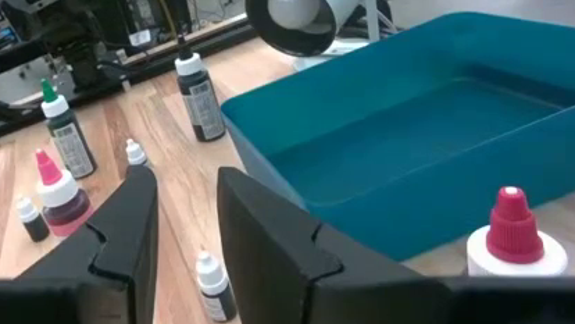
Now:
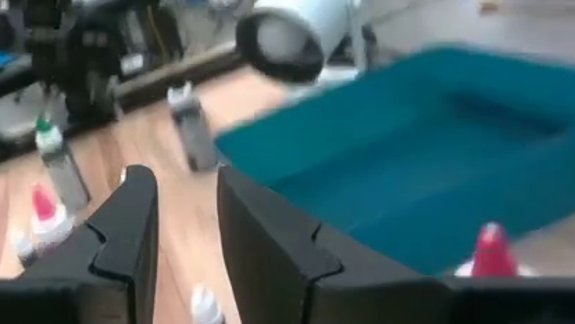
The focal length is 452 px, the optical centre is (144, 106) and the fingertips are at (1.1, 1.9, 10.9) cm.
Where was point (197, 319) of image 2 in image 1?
[202, 282]
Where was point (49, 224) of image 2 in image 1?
[54, 189]
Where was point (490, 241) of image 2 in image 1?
[510, 204]
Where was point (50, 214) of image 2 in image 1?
[55, 179]
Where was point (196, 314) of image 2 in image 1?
[201, 278]
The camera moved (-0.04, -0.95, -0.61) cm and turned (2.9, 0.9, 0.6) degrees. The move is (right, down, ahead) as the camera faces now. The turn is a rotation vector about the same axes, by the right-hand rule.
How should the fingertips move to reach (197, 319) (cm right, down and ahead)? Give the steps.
Same point in image 1: (202, 282)
Lens distortion: small
Without the rotation = (202, 282) rotated by (-2.9, -0.9, -0.6) degrees = (198, 308)
Shift in y = 308 − 319 = -11 px
Pixels from centre = 308 − 106 = 202 px
Depth = (focal length × move down − pixels from centre × move ahead) ÷ shift = (452 × (-0.95) − 202 × (-0.61)) ÷ (-11) = (-429.4 − (-123.22)) ÷ (-11) = -306.18 ÷ (-11) = 27.8 cm
Right of the camera = (x − centre x) × depth ÷ focal length = (197 − 144) × 27.8 ÷ 452 = 3.3 cm
Down from the camera = (y − centre y) × depth ÷ focal length = (319 − 106) × 27.8 ÷ 452 = 13.1 cm
Offset = (right, down, depth) − fingertips = (3.3, 13.1, 27.8) − (1.1, 1.9, 10.9) = (2.2, 11.2, 16.9) cm
Between the fingers? no
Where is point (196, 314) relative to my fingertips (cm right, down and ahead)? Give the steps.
Same point in image 1: (201, 278)
Lens distortion: small, but there's too little parallax to triangulate reliably
Depth ≈ 27.7 cm
Right of the camera ≈ 3.2 cm
Down from the camera ≈ 12.9 cm
Offset = (right, down, depth) − fingertips = (3.2, 12.9, 27.7) − (1.1, 1.9, 10.9) = (2.1, 11.0, 16.8) cm
Between the fingers? no
